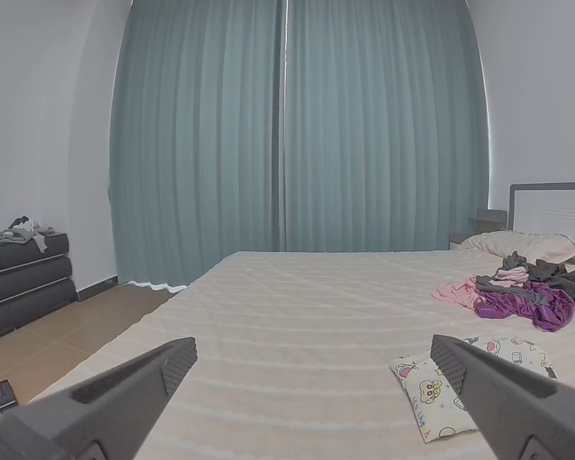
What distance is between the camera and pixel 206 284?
3.388 feet

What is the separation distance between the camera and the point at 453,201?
177.1cm

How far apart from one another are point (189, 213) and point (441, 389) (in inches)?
79.92

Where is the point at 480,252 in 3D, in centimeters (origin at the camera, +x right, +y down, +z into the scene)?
(115.2, 15.0, 123.7)

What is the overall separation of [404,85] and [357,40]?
1.762 ft

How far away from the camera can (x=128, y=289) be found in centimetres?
209.6

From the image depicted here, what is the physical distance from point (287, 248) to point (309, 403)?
1.55 m

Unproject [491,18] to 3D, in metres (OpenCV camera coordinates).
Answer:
(1.643, -1.754, 1.206)

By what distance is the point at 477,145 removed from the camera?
5.438ft

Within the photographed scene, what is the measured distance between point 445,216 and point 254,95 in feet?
5.96

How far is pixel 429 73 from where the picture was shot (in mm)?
1605

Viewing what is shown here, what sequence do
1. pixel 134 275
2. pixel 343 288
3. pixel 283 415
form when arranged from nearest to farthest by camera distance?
1. pixel 283 415
2. pixel 343 288
3. pixel 134 275

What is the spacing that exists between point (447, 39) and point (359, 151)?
136.5 cm

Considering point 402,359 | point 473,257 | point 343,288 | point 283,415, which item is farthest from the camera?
point 473,257

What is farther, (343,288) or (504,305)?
(343,288)

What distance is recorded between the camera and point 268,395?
40.7 cm

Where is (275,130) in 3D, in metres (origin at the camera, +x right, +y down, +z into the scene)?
(-0.101, -0.756, 1.816)

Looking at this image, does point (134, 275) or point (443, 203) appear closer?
point (443, 203)

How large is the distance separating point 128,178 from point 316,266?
1.85 meters

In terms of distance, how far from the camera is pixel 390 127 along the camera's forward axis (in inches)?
67.57

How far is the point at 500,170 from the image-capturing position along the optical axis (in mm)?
1519

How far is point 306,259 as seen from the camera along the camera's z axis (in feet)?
4.65

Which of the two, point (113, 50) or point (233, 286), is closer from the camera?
point (233, 286)
